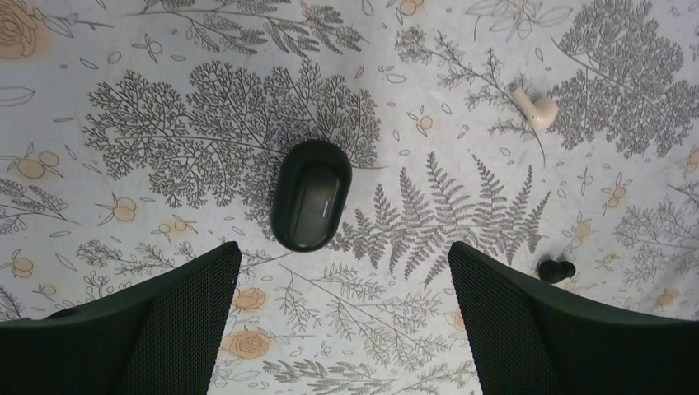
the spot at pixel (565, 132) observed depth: 0.228 m
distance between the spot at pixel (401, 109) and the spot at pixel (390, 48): 0.034 m
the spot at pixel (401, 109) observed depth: 0.204 m
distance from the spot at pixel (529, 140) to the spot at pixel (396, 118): 0.091 m
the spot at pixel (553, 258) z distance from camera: 0.269 m
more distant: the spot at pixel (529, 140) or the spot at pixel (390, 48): The spot at pixel (529, 140)
